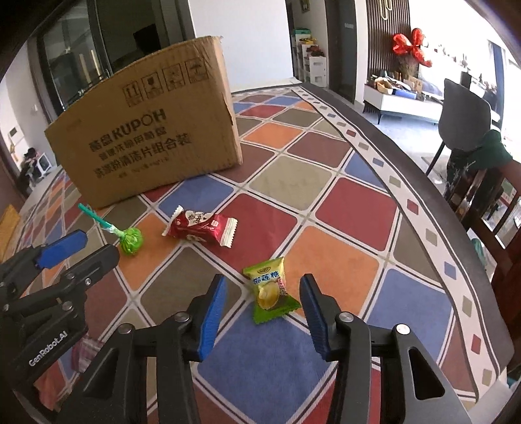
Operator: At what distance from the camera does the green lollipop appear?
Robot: 153 mm
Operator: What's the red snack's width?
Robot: 24 mm
